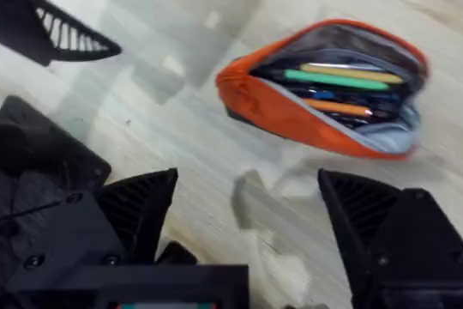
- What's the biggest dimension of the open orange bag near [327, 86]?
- 8.0 inches
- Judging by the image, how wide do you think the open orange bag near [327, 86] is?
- 5.0 inches
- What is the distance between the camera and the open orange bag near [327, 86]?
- 13.9 inches
